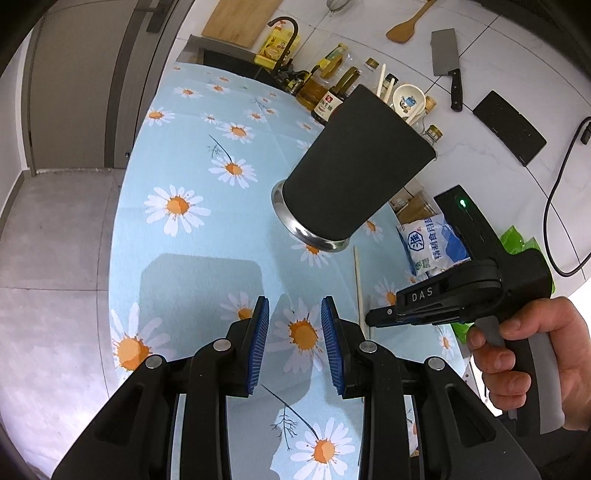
Q1. camera to the black holder at <355, 166> distance pls
Use a full sentence. Answer none if you can't see it.
A1. Seen from the camera, the black holder at <355, 166> lies at a depth of 19.1 cm.

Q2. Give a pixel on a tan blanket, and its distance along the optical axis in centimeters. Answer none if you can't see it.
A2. none

